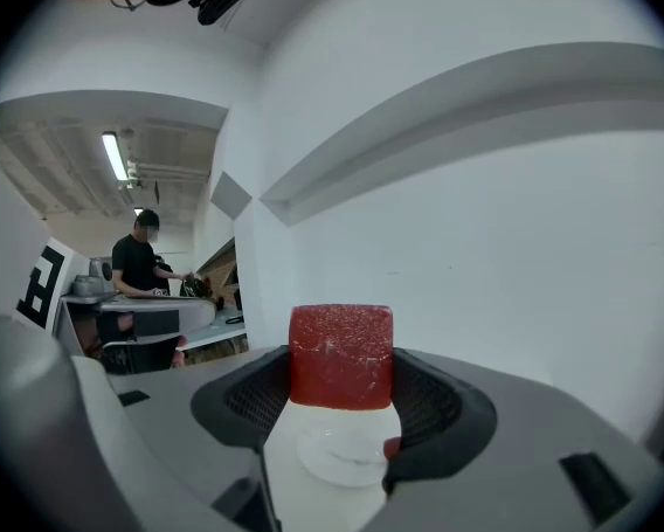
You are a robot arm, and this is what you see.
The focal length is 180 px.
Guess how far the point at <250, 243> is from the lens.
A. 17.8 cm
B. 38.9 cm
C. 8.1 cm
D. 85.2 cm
D
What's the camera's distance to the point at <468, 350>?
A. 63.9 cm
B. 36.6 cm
B
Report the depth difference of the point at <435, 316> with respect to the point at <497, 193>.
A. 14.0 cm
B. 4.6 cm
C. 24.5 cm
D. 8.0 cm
A
